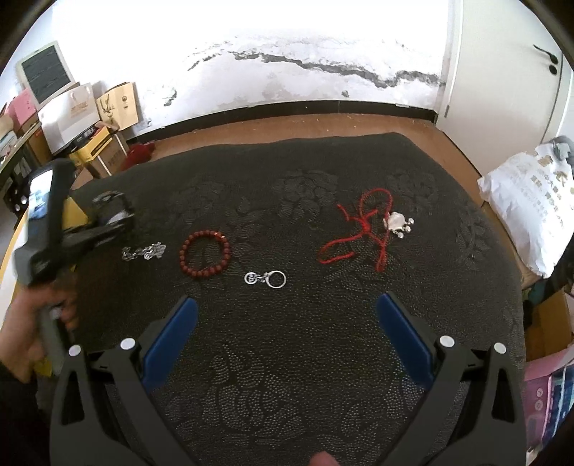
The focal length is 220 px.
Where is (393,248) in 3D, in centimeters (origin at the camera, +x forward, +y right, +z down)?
(22.5, 11.7, 1.5)

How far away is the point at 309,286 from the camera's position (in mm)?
210

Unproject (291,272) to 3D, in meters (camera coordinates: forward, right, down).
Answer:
(0.220, 0.003, 0.038)

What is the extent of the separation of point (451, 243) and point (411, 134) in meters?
1.338

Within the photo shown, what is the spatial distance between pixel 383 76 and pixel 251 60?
2.878ft

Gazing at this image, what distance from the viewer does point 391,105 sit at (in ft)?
4.134

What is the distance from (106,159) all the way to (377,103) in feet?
6.242

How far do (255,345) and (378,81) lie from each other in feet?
5.324

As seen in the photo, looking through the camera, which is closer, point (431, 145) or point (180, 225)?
point (180, 225)

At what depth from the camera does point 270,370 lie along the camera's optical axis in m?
0.165

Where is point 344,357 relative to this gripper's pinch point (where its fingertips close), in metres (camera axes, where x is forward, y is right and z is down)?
(0.037, 0.048, 0.071)

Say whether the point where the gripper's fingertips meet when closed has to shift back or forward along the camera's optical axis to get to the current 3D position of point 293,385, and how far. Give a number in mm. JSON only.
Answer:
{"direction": "forward", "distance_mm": 26}

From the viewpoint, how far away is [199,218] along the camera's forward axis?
10.76 inches

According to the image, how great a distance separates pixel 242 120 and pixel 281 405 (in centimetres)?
158.9

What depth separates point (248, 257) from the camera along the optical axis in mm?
234

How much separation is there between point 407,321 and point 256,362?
14.1cm

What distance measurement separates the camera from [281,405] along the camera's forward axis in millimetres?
145

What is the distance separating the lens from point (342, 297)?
0.200 metres

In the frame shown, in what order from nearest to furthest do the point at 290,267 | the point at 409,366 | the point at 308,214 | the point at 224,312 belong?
the point at 409,366 → the point at 224,312 → the point at 290,267 → the point at 308,214

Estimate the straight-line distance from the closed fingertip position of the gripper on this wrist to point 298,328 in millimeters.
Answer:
75

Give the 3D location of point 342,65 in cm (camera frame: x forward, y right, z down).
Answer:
(106.4, 34.5, -109.0)

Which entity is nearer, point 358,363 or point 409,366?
point 409,366

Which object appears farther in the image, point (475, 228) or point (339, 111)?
point (339, 111)

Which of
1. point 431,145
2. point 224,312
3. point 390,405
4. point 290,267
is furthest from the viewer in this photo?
point 431,145

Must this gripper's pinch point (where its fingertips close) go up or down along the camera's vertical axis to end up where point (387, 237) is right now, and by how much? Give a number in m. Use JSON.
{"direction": "up", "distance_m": 0.033}

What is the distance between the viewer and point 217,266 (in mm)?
225

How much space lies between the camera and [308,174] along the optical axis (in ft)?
1.004
